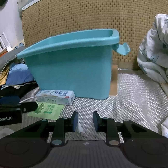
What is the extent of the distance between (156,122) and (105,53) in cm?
18.0

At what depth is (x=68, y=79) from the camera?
22.6cm

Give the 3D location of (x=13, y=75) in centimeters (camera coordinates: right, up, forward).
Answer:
(-29.8, 4.3, 32.8)

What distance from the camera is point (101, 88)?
219 millimetres

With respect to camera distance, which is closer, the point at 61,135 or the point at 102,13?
the point at 61,135

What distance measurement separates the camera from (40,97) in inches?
10.25

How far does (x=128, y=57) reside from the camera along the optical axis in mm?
352

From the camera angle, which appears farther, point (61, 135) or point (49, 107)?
point (49, 107)

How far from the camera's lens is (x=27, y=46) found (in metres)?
0.483

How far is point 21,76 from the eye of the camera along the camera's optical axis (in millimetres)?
339

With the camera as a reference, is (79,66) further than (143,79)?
No

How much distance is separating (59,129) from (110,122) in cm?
4.7

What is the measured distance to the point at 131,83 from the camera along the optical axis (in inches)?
11.05

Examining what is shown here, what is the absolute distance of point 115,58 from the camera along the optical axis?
0.376 m

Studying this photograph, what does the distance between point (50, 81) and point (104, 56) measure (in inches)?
6.13

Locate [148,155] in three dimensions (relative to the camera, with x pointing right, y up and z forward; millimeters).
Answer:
(37, -39, 34)

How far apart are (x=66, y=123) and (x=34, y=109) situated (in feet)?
0.315

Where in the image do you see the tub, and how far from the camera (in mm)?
(72, 72), 207 mm
